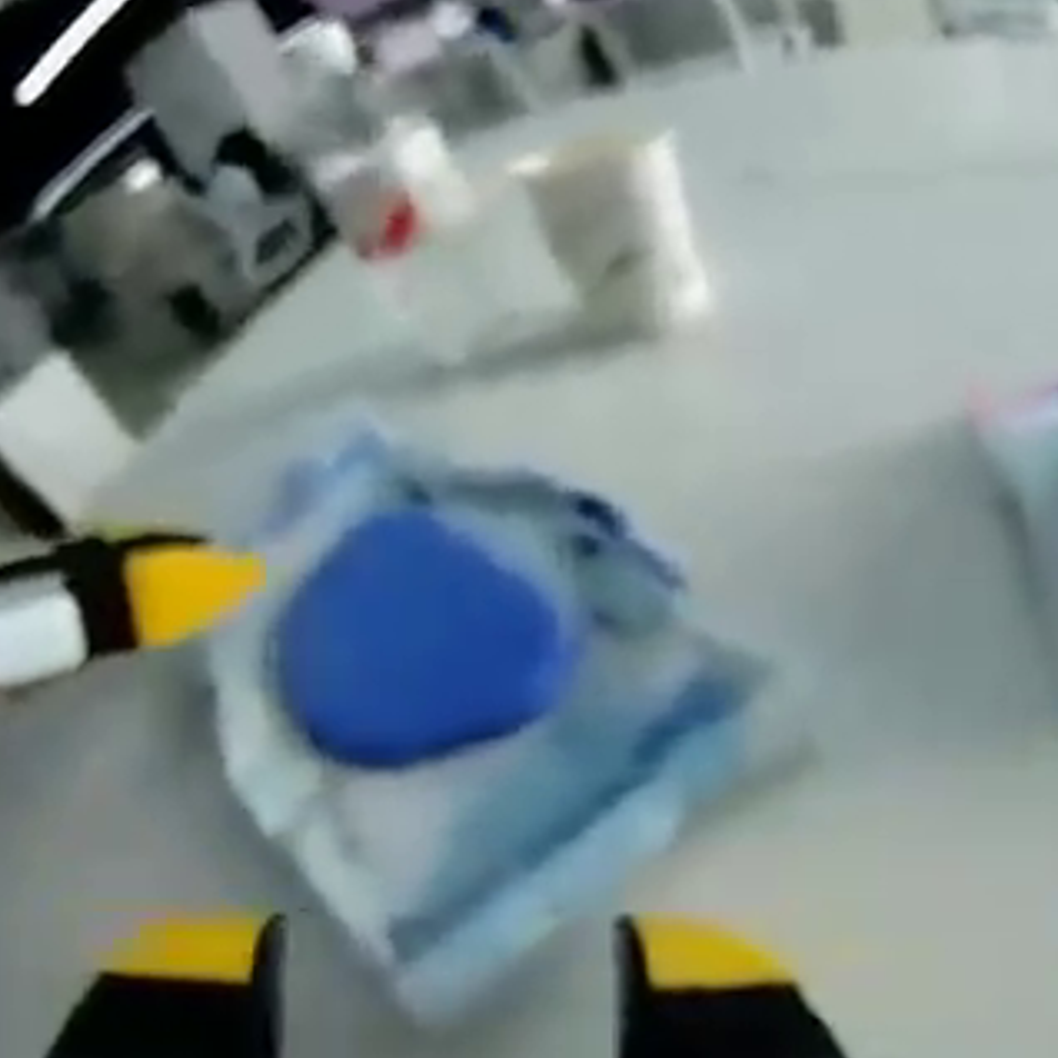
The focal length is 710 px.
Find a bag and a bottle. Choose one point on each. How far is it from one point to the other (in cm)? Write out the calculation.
Bag: pixel (490, 710), depth ≈ 16.6 cm
Bottle: pixel (424, 244), depth ≈ 28.1 cm
Offset across the image ≈ 18.4 cm
Depth offset = 28.1 - 16.6 = 11.5 cm
Total distance = √(offset across the image² + depth offset²) = √(18.4² + 11.5²) = 21.7 cm
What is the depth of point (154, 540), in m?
0.24
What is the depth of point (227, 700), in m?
0.21
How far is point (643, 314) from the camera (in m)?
0.26
